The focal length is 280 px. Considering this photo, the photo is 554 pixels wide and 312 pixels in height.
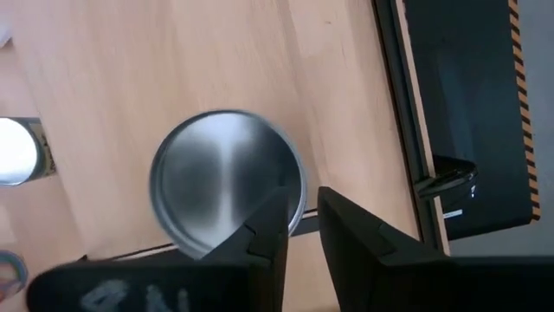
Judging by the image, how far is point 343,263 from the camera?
0.259 ft

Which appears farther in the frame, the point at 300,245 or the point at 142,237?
the point at 300,245

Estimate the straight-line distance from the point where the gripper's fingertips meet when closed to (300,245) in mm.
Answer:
292

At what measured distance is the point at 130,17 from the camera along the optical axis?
0.658 feet

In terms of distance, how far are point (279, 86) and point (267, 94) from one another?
0.42 inches

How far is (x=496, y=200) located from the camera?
1201 millimetres

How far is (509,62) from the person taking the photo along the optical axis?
3.611 ft

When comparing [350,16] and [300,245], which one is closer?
[350,16]

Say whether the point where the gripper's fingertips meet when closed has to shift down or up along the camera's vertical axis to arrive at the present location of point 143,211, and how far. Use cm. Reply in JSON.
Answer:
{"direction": "down", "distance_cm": 2.5}

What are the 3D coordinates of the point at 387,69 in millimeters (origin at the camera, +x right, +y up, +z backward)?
(142, 110, -352)

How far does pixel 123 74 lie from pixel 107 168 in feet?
0.239

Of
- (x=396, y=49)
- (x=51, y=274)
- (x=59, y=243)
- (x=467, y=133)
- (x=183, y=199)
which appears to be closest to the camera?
(x=51, y=274)

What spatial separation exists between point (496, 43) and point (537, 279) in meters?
1.428

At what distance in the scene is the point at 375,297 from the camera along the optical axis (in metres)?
0.061

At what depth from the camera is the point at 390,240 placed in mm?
64

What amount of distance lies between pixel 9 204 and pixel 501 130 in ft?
4.982

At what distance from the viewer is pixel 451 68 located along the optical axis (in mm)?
1083

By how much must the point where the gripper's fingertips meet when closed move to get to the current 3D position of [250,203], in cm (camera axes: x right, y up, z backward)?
(-2.1, -0.2, -1.2)

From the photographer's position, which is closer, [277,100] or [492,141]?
[277,100]

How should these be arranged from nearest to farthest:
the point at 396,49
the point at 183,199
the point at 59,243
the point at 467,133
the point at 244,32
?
the point at 183,199
the point at 244,32
the point at 396,49
the point at 59,243
the point at 467,133

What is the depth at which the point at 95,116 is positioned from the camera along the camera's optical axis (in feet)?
0.682

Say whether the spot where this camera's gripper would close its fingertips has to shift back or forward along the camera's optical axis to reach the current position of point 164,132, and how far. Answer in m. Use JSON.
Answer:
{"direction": "forward", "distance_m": 0.101}

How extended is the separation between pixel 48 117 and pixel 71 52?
0.052m

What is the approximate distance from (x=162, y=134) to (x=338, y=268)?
17.3cm

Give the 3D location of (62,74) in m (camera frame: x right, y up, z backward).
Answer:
(-0.159, 0.060, -0.204)

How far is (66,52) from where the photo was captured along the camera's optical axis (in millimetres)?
202

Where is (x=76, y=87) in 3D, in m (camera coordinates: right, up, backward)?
(-0.149, 0.051, -0.205)
